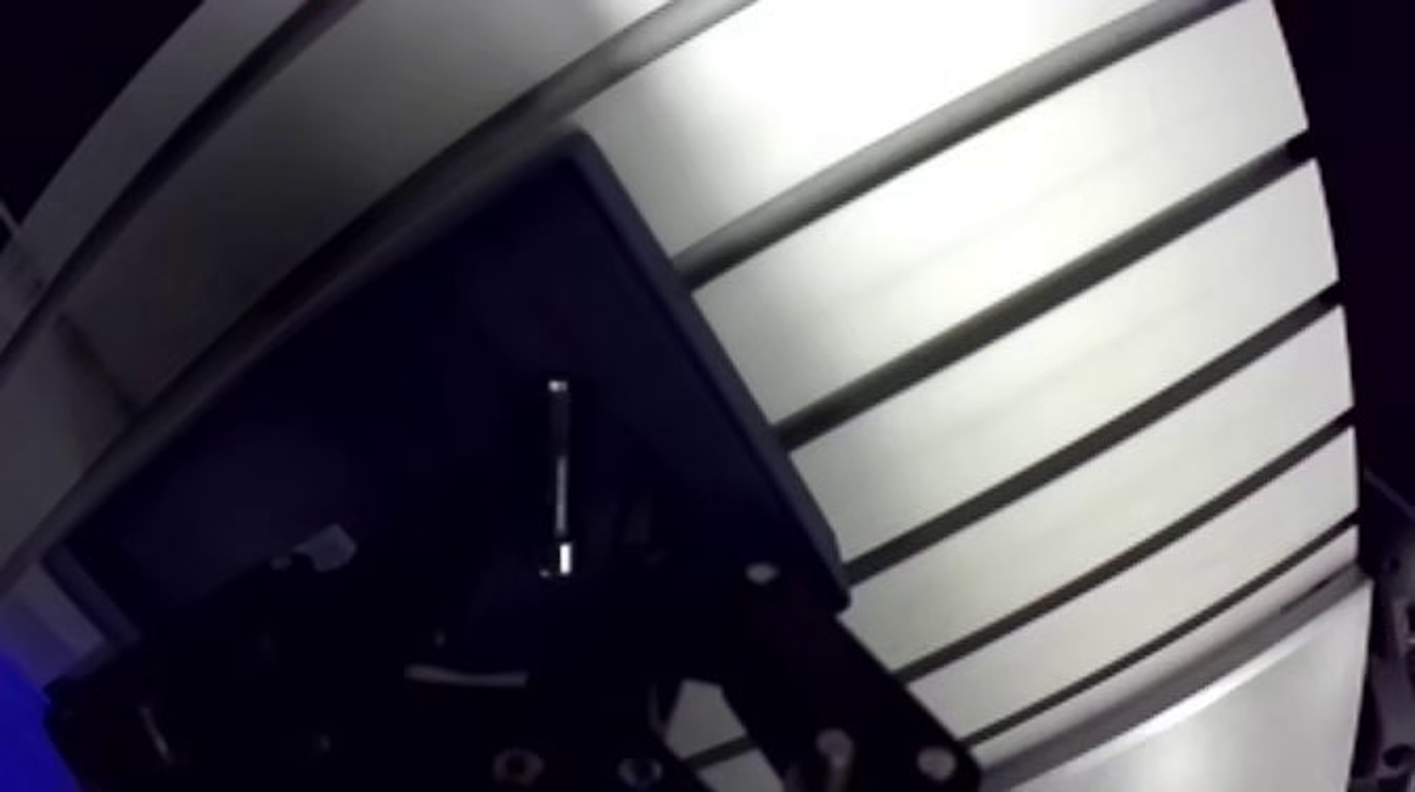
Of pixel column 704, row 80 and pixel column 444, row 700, pixel column 444, row 700 is higher.
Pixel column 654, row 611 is 8.7 cm above the work surface.
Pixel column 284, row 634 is 9.2 cm above the work surface.
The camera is 17.8 cm above the work surface.
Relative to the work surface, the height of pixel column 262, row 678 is 10.1 cm.
